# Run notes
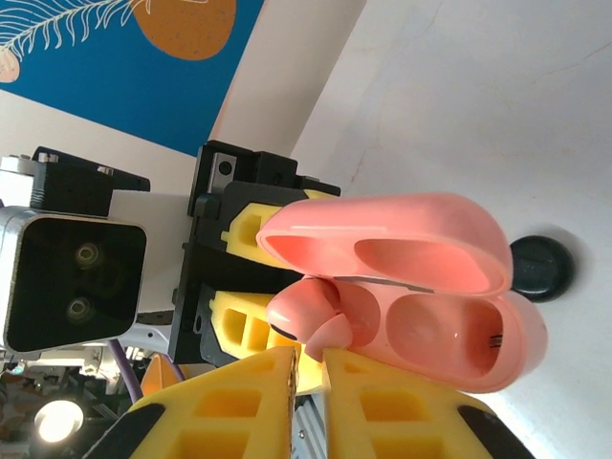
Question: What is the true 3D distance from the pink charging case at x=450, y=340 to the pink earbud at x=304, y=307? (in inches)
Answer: About 1.3 inches.

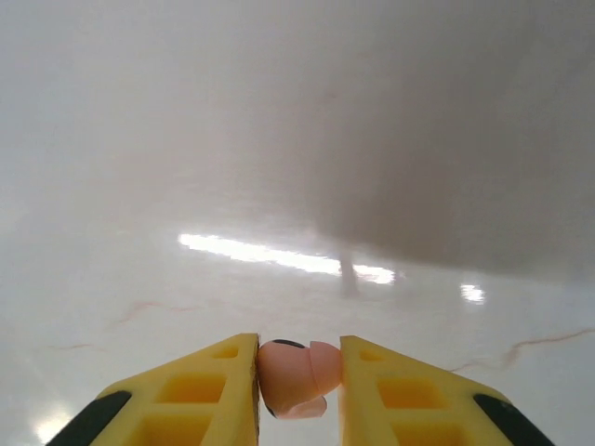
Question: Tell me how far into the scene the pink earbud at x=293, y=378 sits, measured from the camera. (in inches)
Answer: About 3.3 inches.

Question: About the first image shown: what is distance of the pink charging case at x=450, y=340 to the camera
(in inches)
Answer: About 3.2 inches.

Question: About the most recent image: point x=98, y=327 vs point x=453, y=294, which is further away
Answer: Point x=98, y=327.

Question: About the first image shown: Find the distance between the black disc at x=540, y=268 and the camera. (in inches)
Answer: About 10.2 inches.

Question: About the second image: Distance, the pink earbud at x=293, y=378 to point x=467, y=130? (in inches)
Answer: About 2.9 inches.

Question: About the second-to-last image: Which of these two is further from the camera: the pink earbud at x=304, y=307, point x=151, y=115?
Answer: Point x=151, y=115.

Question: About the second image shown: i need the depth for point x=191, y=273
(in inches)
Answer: About 5.4 inches.

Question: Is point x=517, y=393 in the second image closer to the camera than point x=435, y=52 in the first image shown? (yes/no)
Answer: Yes.

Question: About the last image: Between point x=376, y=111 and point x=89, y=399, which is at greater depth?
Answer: Point x=89, y=399.

